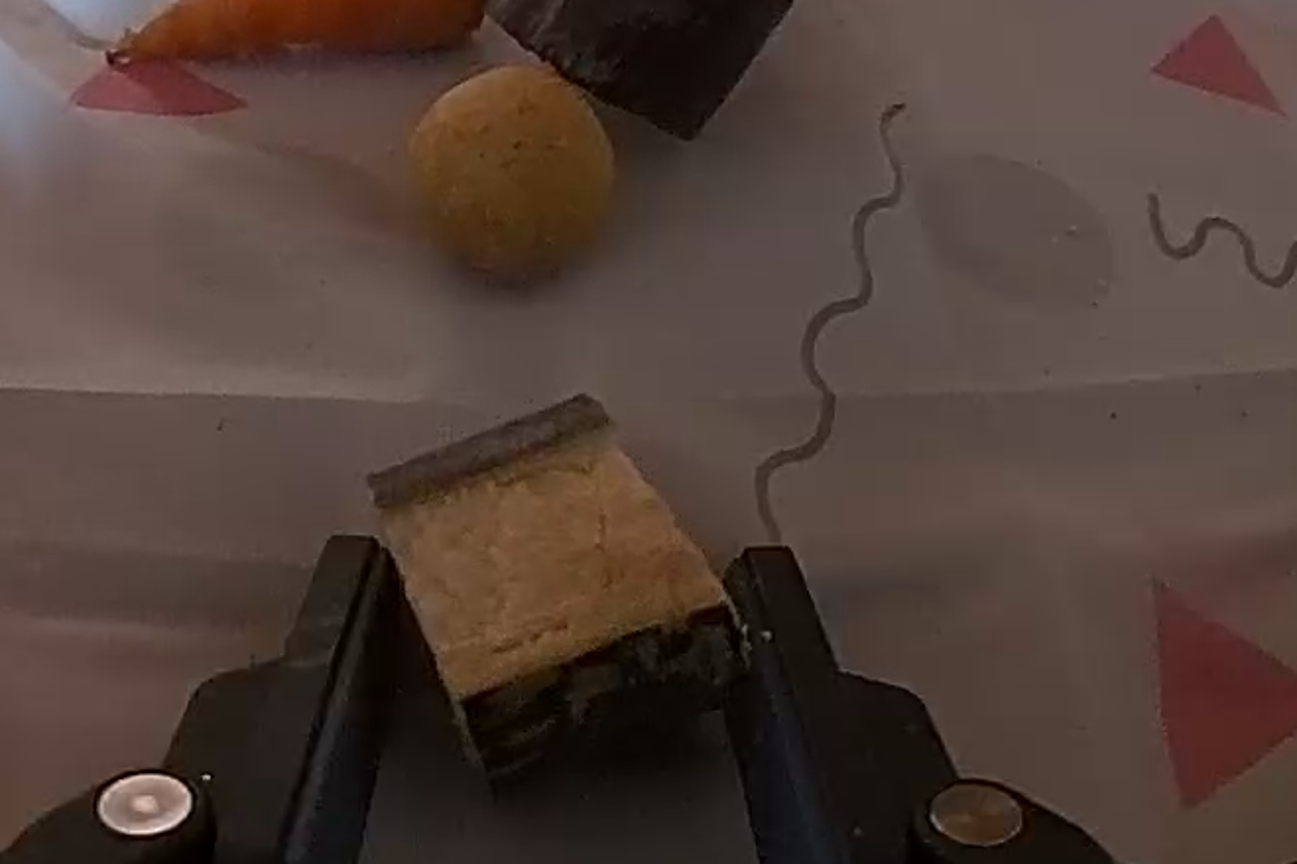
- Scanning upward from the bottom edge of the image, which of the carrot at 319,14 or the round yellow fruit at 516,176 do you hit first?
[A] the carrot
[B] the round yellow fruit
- B
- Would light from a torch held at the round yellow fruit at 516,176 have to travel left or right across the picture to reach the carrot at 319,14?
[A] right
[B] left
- B
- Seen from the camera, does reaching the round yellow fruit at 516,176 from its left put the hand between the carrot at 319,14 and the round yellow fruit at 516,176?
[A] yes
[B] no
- A
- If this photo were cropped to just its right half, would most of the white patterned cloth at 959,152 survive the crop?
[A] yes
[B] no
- A
